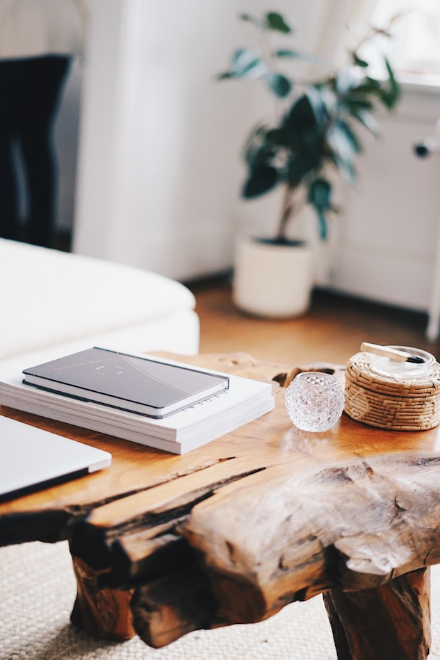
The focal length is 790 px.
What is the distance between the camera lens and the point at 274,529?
718 millimetres

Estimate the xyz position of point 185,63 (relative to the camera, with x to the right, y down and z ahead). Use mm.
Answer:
(-128, -1001, 2959)

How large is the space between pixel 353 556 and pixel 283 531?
0.24 ft

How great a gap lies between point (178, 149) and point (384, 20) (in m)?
0.99

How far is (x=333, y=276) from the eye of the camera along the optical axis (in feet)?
11.0

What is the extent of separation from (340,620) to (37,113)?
97.4 inches

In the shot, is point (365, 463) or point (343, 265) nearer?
point (365, 463)

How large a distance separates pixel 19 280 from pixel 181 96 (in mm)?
1715

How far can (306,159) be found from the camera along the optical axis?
9.05 ft

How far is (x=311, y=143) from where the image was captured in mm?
2714

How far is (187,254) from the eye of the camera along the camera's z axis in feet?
10.7

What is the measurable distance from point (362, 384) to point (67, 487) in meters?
0.40

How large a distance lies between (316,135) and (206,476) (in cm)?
213

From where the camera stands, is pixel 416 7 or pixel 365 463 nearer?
pixel 365 463

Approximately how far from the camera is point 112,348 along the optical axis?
41.2 inches

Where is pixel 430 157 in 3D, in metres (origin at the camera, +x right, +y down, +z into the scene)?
(0.79, -0.65, 2.96)

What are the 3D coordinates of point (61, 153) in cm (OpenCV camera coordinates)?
(-78, -87, 388)

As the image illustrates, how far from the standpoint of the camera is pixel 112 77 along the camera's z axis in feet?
8.88

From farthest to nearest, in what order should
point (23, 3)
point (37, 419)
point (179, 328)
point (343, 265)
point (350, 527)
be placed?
point (343, 265) > point (23, 3) > point (179, 328) > point (37, 419) > point (350, 527)

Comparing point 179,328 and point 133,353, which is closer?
point 133,353

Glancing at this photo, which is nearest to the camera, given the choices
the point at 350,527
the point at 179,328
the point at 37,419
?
the point at 350,527

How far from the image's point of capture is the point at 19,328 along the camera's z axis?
1.30 metres

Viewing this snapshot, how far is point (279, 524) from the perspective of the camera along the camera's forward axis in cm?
73
